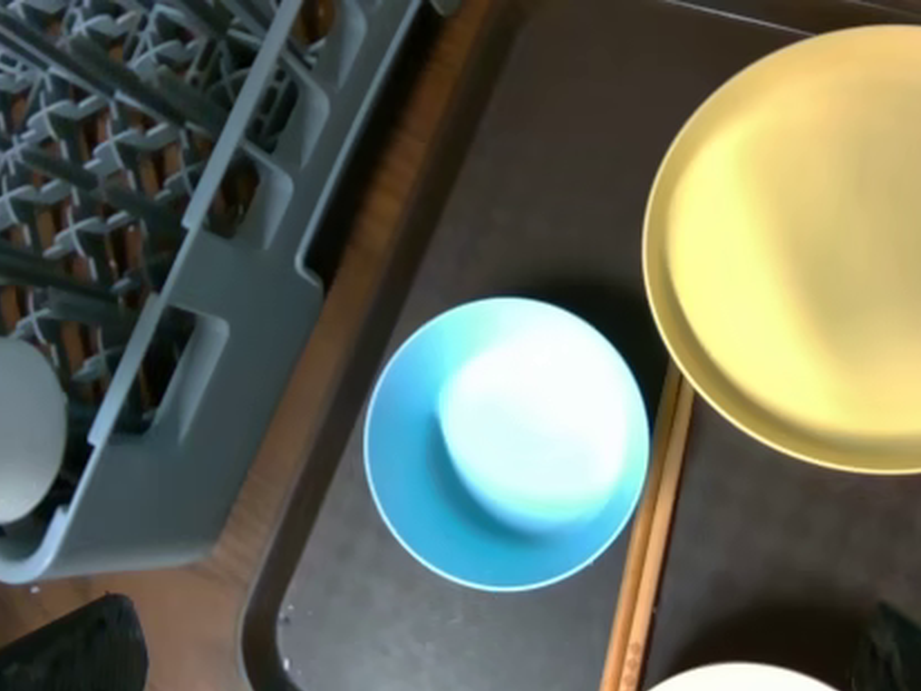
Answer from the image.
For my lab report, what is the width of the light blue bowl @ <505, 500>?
4.8 inches.
